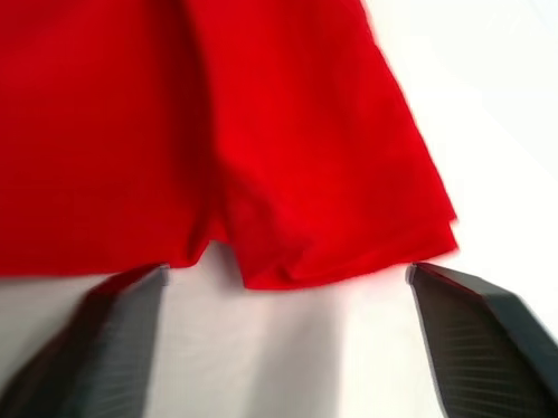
the hem at (303,259) or the spot at pixel (356,67) in front: hem at (303,259)
the spot at pixel (372,163) camera range (millimetres): 145
the spot at pixel (189,292) distance from lens (millimetres): 104
line length the spot at pixel (192,226) to the hem at (303,259) (millimetres): 30
the spot at pixel (153,277) ↔ the spot at pixel (196,265) distance (millimetres): 13
depth of the spot at pixel (196,265) (millimetres): 104
the spot at pixel (286,319) camera distance (millimetres): 111
